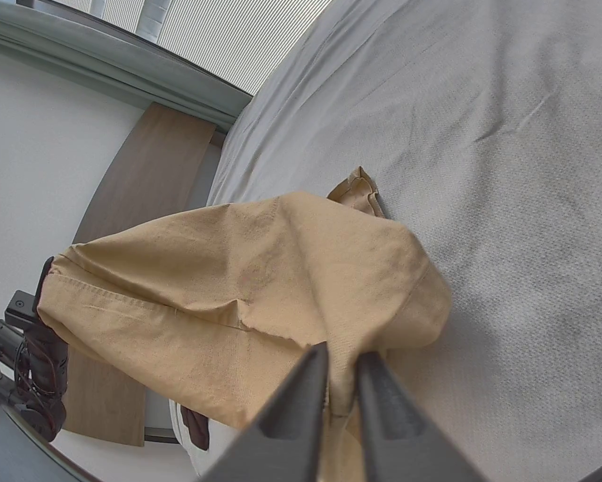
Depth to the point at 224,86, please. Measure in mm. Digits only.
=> 1093
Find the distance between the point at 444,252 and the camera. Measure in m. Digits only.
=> 0.142
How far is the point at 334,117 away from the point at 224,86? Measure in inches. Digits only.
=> 42.5
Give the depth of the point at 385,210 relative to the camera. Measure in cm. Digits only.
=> 19.7
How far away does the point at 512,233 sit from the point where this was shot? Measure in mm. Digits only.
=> 106
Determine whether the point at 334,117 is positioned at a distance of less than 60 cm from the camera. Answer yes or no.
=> Yes.
